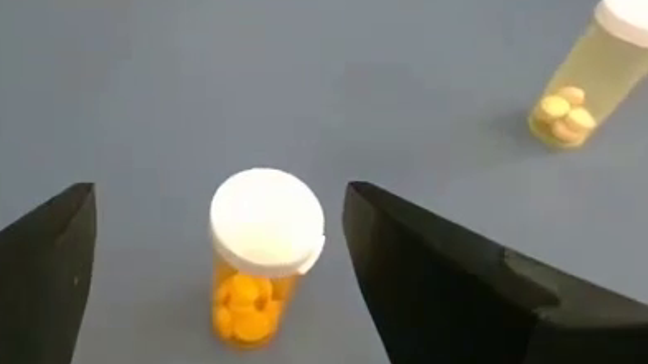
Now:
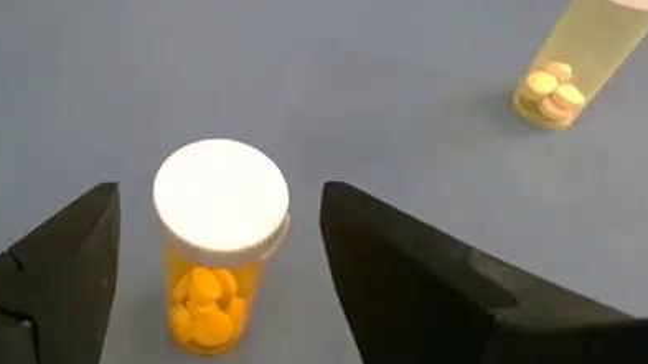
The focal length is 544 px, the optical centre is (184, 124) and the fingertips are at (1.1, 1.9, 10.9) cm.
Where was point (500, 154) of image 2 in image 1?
[515, 172]
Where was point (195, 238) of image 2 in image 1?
[241, 251]
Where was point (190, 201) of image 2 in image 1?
[237, 219]
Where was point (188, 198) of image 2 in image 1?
[235, 216]
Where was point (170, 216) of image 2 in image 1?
[221, 230]
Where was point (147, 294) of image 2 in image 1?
[192, 294]
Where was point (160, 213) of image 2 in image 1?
[214, 228]
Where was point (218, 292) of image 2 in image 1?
[255, 295]
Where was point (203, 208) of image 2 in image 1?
[248, 225]
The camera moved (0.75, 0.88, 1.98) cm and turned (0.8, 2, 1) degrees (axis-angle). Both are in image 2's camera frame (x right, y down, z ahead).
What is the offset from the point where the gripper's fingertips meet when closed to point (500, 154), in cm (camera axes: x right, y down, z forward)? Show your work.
Same point in image 1: (515, 172)
Lens distortion: small, but the point shifts too little to triangulate reliably
Estimated depth: about 19.4 cm
Right of the camera = (x - centre x) * depth / focal length = (500 - 184) * 19.4 / 544 = 11.3 cm
Down from the camera = (y - centre y) * depth / focal length = (154 - 124) * 19.4 / 544 = 1.1 cm
From the fingertips = (right, down, depth) - fingertips = (11.3, 1.1, 19.4) - (1.1, 1.9, 10.9) = (10.2, -0.8, 8.5) cm
Would closing now pinch that exact spot? no
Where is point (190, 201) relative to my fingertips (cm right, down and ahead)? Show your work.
Same point in image 1: (237, 219)
Lens distortion: small
Corrected for the turn = (237, 219) rotated by (-0.8, -2, -1) degrees = (220, 226)
Disparity in x = 220 - 190 = 30 px
Pixels from centre = 220 - 184 = 36 px
Depth = (focal length * move right - pixels from centre * move ahead) / disparity = (544 * 0.75 - 36 * 1.98) / 30 = (408 - 71.28) / 30 = 336.72 / 30 = 11.2 cm
Right of the camera = (x - centre x) * depth / focal length = (190 - 184) * 11.2 / 544 = 0.1 cm
Down from the camera = (y - centre y) * depth / focal length = (201 - 124) * 11.2 / 544 = 1.6 cm
From the fingertips = (right, down, depth) - fingertips = (0.1, 1.6, 11.2) - (1.1, 1.9, 10.9) = (-1.0, -0.3, 0.3) cm
Would closing now pinch that exact spot? yes
